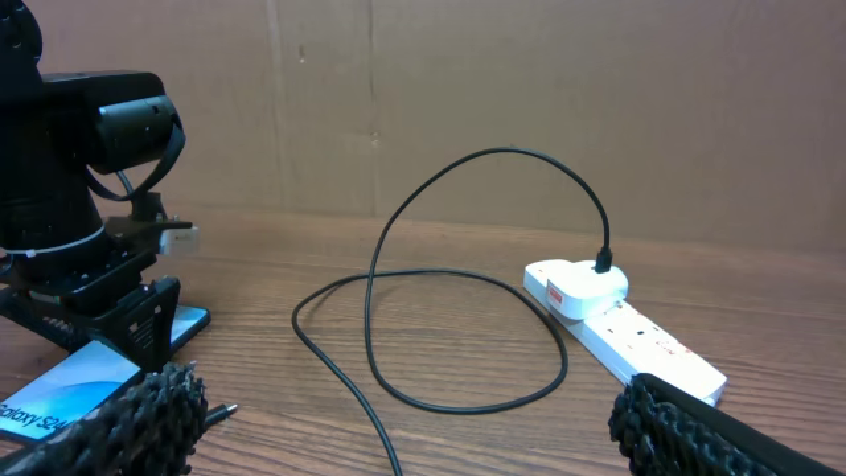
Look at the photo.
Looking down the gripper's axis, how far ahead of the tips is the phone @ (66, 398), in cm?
16.5 cm
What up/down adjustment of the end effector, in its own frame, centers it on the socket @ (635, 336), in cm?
15.4 cm down
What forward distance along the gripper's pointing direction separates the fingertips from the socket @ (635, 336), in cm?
22.0 cm
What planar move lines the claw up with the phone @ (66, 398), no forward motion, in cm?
26.5 cm left / 17.2 cm down
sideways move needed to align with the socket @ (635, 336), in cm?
17.9 cm right
